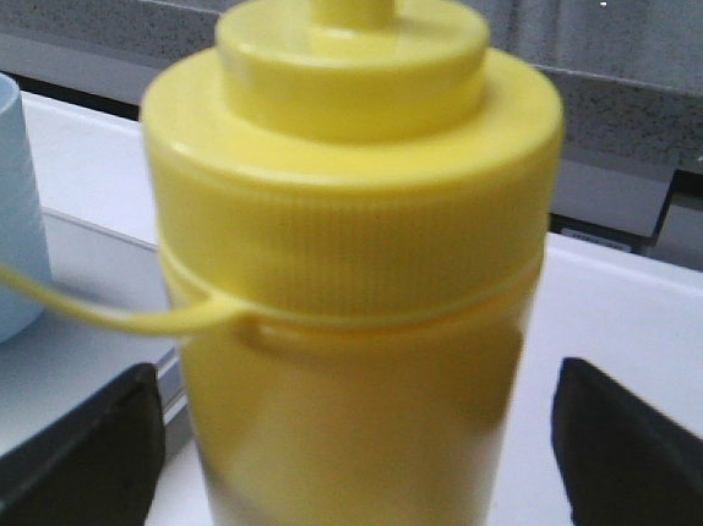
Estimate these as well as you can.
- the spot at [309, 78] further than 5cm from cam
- yes
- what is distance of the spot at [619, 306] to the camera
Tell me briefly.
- It's 30.3cm away.
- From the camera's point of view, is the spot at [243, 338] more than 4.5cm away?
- yes
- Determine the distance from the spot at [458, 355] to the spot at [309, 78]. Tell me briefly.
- Roughly 4.3cm in a straight line.
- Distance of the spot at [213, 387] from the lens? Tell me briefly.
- I'd estimate 8.9cm.
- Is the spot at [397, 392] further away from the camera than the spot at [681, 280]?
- no
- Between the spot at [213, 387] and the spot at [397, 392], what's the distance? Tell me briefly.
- Close to 2.7cm.
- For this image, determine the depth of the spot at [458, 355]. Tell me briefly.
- The spot at [458, 355] sits about 8.6cm away.
